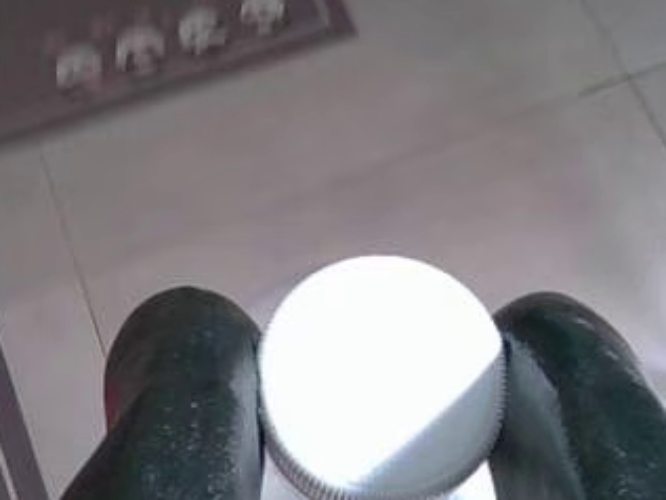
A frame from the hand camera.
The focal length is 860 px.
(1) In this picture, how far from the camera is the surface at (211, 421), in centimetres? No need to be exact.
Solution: 7 cm
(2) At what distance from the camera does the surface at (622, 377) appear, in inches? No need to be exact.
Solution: 3 in
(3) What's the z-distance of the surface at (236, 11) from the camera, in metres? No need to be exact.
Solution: 0.88 m
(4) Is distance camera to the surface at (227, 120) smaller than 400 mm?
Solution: No
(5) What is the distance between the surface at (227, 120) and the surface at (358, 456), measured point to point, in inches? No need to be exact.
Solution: 31 in
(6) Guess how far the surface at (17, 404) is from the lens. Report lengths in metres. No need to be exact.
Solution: 0.75 m
